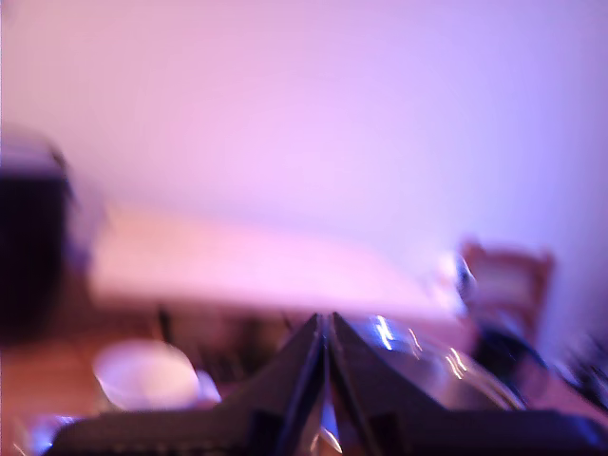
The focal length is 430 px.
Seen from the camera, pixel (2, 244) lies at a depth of 45 cm.
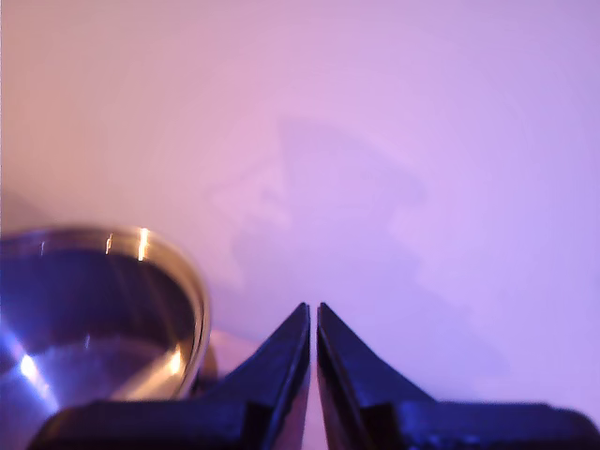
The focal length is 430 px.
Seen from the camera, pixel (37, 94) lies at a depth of 45 cm.
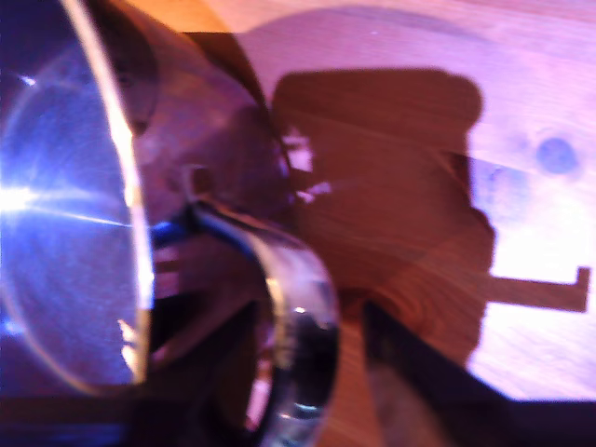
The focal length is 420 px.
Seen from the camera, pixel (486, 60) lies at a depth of 17 cm.
